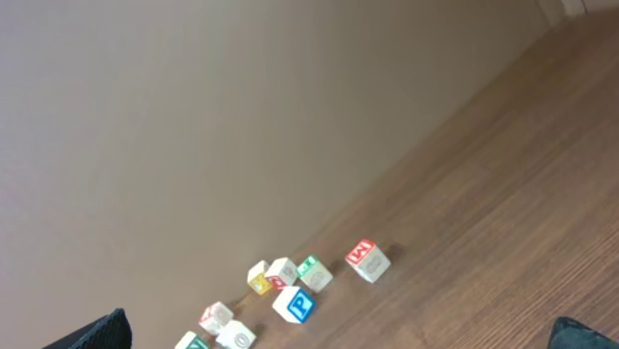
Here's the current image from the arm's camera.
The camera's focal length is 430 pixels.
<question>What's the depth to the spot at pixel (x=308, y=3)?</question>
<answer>57.8 centimeters</answer>
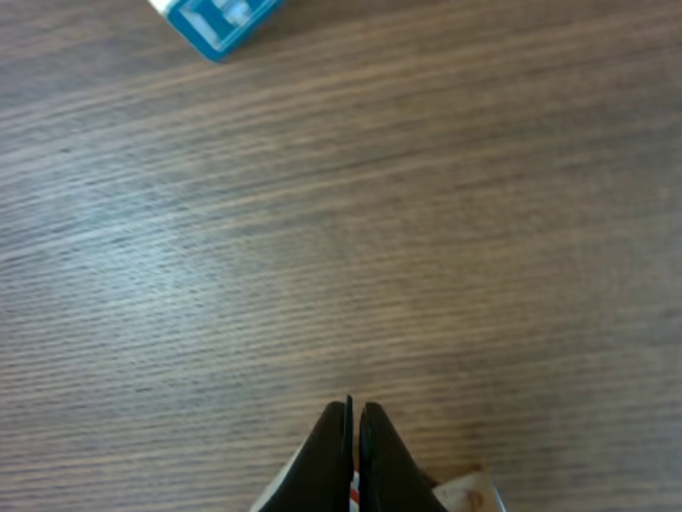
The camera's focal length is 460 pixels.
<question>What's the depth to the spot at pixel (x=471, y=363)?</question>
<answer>12.7 centimeters</answer>
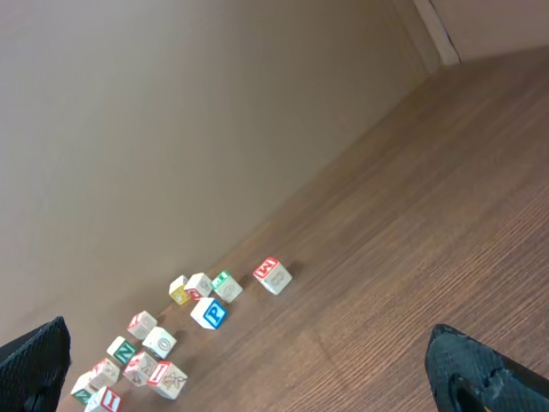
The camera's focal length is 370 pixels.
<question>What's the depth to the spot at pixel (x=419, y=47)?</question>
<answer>67.6 centimeters</answer>
